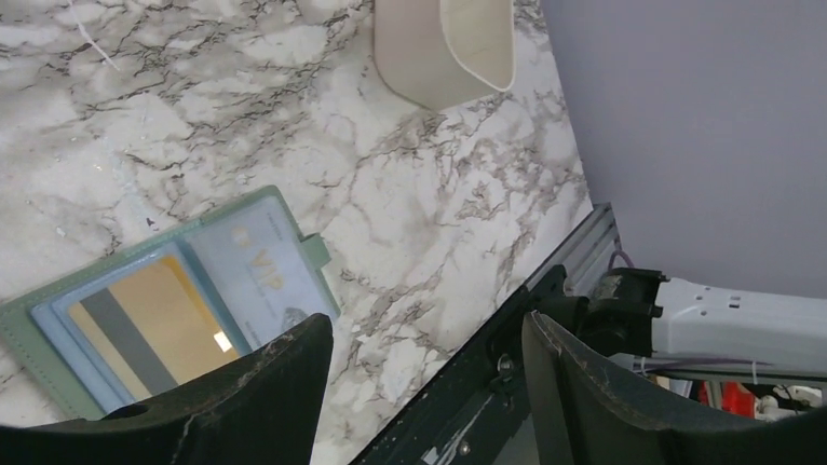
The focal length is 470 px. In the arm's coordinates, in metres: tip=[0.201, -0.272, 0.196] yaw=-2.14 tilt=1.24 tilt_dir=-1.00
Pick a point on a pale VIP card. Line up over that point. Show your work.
Pale VIP card: at (254, 264)
Going straight down, the gripper lands at: (191, 332)
Error right in the image ≈ 0.029 m
Error up in the image ≈ 0.041 m
Image right, in the arm's axes = (cos(yaw), sin(yaw)) = (cos(-2.14), sin(-2.14)) = (-0.539, -0.842)
Image up, in the arm's axes = (-sin(yaw), cos(yaw)) = (0.842, -0.539)
Move = error right * image right + error up * image up = 0.029 * (-0.539, -0.842) + 0.041 * (0.842, -0.539) = (0.019, -0.047) m
New position = tip + move = (0.201, -0.272) + (0.019, -0.047) = (0.220, -0.319) m
Distance to move = sqrt(0.019^2 + (-0.047)^2) = 0.051 m
Lined up before moving (within 0.02 m)? 0.051 >= 0.02, so no
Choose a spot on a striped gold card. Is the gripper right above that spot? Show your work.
Striped gold card: at (151, 324)
Going straight down, the gripper lands at: (191, 332)
Error right in the image ≈ -0.019 m
Error up in the image ≈ 0.004 m
Image right, in the arm's axes = (cos(yaw), sin(yaw)) = (cos(-2.14), sin(-2.14)) = (-0.539, -0.842)
Image up, in the arm's axes = (-sin(yaw), cos(yaw)) = (0.842, -0.539)
Move = error right * image right + error up * image up = -0.019 * (-0.539, -0.842) + 0.004 * (0.842, -0.539) = (0.014, 0.014) m
New position = tip + move = (0.201, -0.272) + (0.014, 0.014) = (0.215, -0.258) m
Distance to move = sqrt(0.014^2 + 0.014^2) = 0.01980 m
Lined up (within 0.02 m)? 0.01980 < 0.02, so yes
